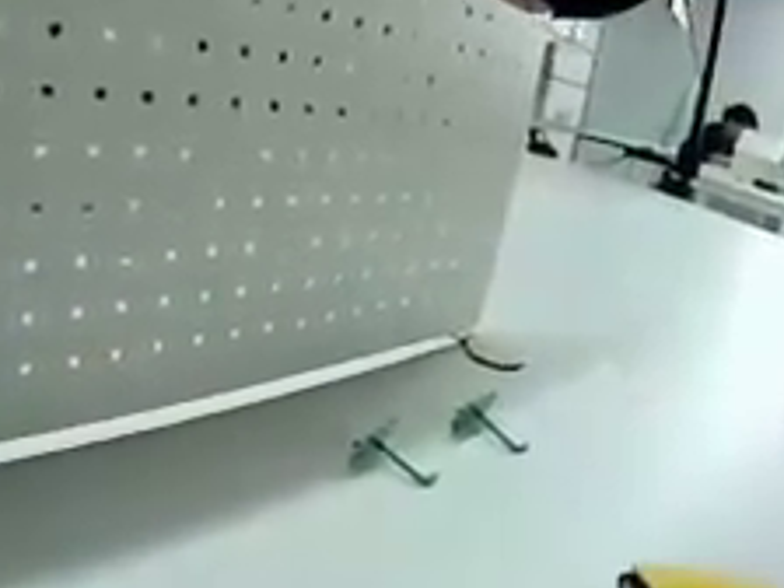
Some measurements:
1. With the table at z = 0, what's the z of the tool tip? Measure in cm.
14.2 centimetres.
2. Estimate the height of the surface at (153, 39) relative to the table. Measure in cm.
20.6 centimetres.
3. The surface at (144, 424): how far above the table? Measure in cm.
0.0 centimetres.
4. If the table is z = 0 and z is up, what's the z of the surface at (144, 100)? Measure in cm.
17.7 centimetres.
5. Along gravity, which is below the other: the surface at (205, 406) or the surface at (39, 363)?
The surface at (205, 406).
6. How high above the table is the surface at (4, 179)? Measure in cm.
14.2 centimetres.
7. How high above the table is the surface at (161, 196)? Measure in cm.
13.1 centimetres.
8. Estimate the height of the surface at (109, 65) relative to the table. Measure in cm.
19.3 centimetres.
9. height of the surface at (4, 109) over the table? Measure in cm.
17.2 centimetres.
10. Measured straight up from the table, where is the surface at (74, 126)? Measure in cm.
16.5 centimetres.
